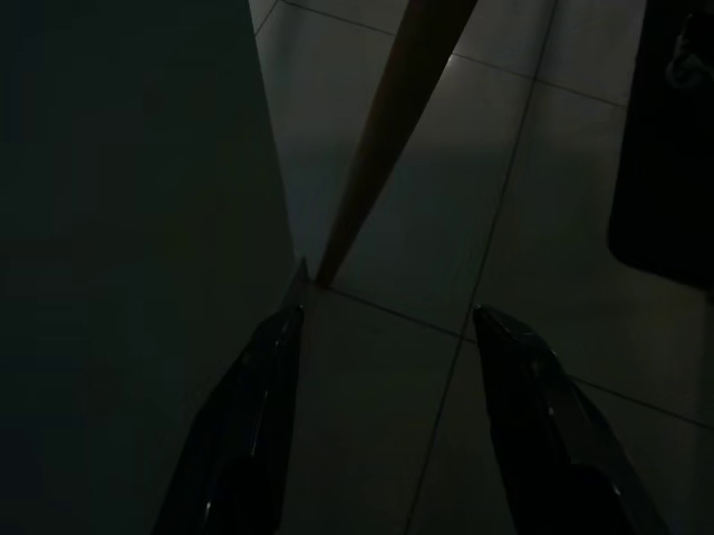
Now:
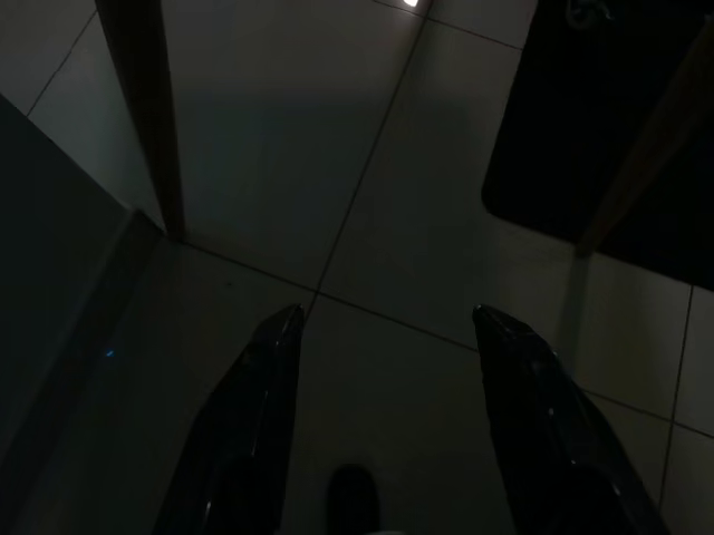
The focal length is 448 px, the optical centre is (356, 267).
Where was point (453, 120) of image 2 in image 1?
[571, 173]
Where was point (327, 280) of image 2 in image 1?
[471, 325]
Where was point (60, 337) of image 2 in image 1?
hidden
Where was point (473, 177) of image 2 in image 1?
[596, 226]
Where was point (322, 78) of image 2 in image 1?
[445, 132]
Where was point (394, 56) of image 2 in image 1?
[509, 112]
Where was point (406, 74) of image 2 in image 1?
[522, 129]
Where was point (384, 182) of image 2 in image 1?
[513, 230]
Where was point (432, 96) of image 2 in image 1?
[548, 150]
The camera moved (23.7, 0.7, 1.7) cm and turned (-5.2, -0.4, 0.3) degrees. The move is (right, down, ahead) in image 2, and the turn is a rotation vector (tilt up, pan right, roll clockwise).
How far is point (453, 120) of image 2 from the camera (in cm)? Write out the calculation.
Match in image 1: (571, 173)
Lens distortion: small
With the camera's turn undone = (571, 173) rotated by (5.2, 0.4, -0.3) degrees = (579, 128)
Shift in x = 579 − 453 = 126 px
Pixels from centre = 579 − 356 = 223 px
Depth = (focal length × move right − pixels from centre × move ahead) / shift = (448 × 23.7 − 223 × 1.7) / 126 = (10617.6 − 379.1) / 126 = 10238.5 / 126 = 81.3 cm
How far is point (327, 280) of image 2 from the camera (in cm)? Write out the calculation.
Match in image 1: (471, 325)
Lens distortion: small
With the camera's turn undone = (471, 325) rotated by (5.2, 0.4, -0.3) degrees = (474, 283)
Shift in x = 474 − 327 = 147 px
Pixels from centre = 474 − 356 = 118 px
Depth = (focal length × move right − pixels from centre × move ahead) / shift = (448 × 23.7 − 118 × 1.7) / 147 = (10617.6 − 200.6) / 147 = 10417 / 147 = 70.9 cm
